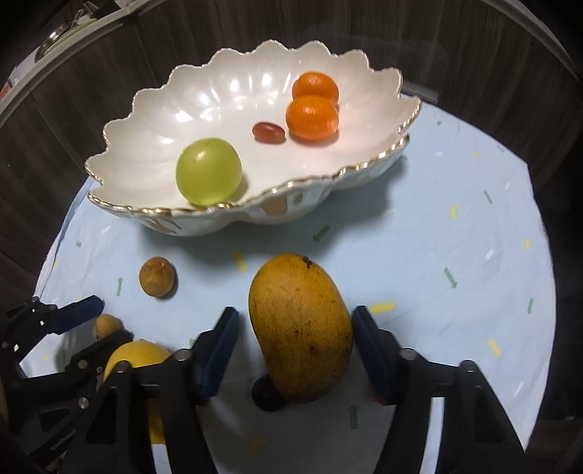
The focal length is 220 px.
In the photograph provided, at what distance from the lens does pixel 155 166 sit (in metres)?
0.18

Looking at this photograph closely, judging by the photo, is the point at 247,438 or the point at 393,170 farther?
the point at 393,170

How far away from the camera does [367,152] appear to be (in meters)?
0.14

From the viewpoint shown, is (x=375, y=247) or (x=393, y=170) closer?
(x=375, y=247)

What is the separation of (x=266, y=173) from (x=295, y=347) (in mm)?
129

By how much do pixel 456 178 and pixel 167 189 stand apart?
0.26 metres

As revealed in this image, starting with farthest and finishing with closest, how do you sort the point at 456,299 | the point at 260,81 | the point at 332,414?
the point at 260,81, the point at 456,299, the point at 332,414

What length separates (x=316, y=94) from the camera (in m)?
0.17

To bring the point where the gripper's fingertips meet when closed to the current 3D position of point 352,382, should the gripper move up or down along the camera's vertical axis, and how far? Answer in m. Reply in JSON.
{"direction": "down", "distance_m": 0.037}

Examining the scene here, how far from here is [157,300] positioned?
0.442ft

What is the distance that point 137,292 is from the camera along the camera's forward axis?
137mm

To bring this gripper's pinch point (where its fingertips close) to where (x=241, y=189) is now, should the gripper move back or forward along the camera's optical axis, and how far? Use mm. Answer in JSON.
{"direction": "forward", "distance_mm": 30}

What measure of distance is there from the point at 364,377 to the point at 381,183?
14.2 centimetres

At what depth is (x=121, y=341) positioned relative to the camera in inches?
4.47

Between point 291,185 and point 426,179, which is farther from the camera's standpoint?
point 426,179

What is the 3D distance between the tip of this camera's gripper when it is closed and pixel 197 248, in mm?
83

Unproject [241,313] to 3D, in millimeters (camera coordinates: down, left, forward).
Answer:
(37, 32, 129)

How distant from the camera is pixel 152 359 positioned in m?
0.09

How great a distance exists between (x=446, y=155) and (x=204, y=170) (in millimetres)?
227

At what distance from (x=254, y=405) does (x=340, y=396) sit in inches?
1.93

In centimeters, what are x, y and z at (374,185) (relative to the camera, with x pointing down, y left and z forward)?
(-5.3, -6.4, 16.5)

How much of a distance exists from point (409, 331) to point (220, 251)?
0.13 metres

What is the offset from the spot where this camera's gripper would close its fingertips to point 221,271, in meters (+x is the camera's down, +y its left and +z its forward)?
(-0.024, 0.049, 0.012)

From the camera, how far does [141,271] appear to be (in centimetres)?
12.5

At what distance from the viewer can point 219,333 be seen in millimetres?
95

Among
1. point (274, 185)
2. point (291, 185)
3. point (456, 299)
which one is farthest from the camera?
point (274, 185)

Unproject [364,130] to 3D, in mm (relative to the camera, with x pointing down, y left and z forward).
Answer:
(-102, -59, 163)
